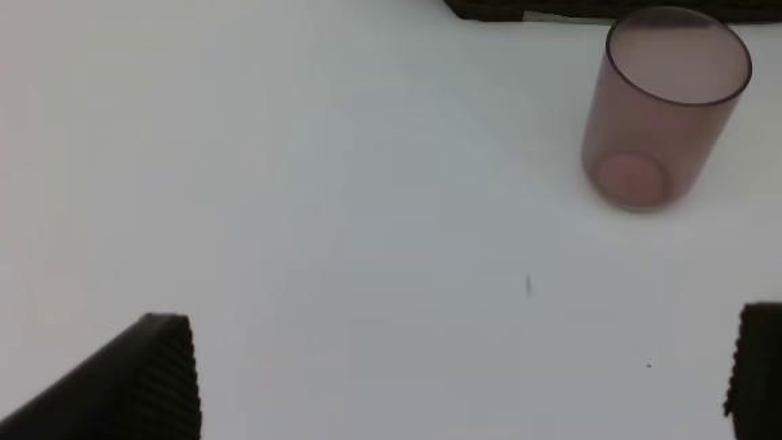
Prompt: Can u tell how long the mauve cup is
Response: 10.6 centimeters.

Prompt: Estimate how far from the lens the mauve cup is.
Response: 42.4 centimeters.

Prompt: Exceeds 3.4 centimeters in width: the mauve cup? (yes/no)
Response: Yes.

